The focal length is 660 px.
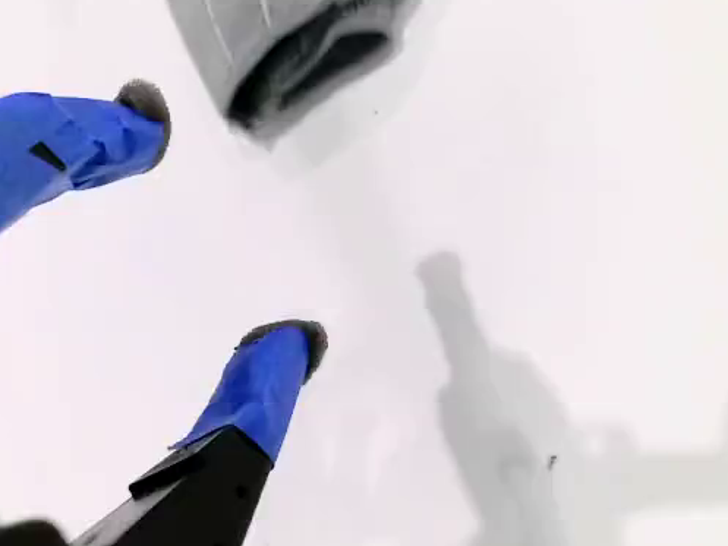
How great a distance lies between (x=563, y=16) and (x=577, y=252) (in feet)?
0.244

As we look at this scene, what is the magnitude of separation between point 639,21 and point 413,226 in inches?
3.96

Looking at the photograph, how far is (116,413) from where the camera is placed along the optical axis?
1.174 feet

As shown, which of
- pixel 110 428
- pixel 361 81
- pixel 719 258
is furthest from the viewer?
pixel 110 428

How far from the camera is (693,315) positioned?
0.201 metres

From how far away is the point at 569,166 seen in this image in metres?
0.215

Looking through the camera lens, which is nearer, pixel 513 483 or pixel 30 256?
pixel 513 483

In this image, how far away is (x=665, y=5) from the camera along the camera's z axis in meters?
0.191

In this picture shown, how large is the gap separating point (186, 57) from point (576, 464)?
0.778 ft

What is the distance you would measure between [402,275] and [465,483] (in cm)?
8.1

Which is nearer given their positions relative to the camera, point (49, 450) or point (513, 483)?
point (513, 483)

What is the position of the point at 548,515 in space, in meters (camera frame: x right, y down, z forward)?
(0.063, 0.083, 0.232)

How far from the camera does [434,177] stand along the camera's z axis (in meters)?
0.244

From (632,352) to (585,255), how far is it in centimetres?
3.4

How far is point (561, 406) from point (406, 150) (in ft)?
0.350

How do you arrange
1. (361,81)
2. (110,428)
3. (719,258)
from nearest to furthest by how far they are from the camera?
(719,258) → (361,81) → (110,428)

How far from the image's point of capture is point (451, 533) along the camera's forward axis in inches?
9.92

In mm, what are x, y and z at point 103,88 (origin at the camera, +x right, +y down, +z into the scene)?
(-136, -96, 340)

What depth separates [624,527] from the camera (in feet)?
0.716

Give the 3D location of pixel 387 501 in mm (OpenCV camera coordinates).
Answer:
(9, 91, 267)

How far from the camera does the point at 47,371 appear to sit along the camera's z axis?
39.1 cm

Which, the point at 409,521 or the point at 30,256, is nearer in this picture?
the point at 409,521

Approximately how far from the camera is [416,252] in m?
0.253
